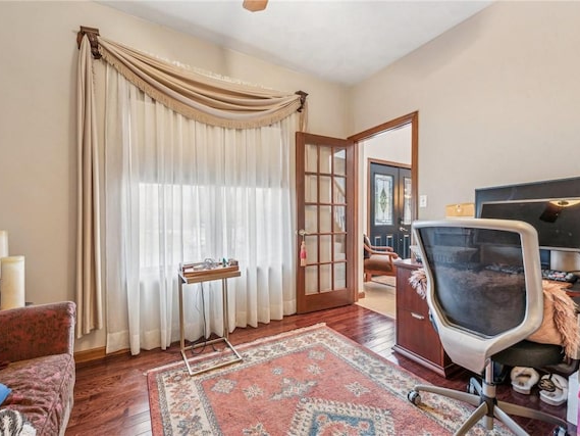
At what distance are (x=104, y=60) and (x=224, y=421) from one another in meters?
2.66

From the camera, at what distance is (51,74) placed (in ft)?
6.09

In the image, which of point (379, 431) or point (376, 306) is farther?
point (376, 306)

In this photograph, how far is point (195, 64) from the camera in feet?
8.01

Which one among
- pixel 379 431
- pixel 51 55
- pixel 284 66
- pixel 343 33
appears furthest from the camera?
pixel 284 66

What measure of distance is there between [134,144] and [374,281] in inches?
163

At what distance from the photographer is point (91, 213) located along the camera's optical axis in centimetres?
192

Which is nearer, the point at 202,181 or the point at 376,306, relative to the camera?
the point at 202,181

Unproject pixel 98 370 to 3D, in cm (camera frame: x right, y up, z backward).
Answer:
(-142, -112, -187)

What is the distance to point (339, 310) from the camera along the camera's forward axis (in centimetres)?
311

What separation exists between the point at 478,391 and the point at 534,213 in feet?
3.68

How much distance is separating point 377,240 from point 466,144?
119 inches

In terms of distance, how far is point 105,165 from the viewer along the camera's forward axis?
199cm

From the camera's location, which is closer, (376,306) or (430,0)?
(430,0)

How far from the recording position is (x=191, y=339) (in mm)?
2349

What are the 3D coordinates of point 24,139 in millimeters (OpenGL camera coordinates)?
(-1899, 562, -1786)

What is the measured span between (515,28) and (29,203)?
378 centimetres

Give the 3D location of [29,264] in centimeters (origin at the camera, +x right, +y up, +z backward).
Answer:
(-189, -34, -180)

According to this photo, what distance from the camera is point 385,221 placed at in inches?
205

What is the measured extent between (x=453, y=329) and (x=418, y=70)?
2456 millimetres

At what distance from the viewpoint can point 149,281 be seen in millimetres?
2191

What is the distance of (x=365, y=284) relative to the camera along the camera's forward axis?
445 cm

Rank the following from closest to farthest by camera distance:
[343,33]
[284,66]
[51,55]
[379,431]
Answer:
[379,431] < [51,55] < [343,33] < [284,66]
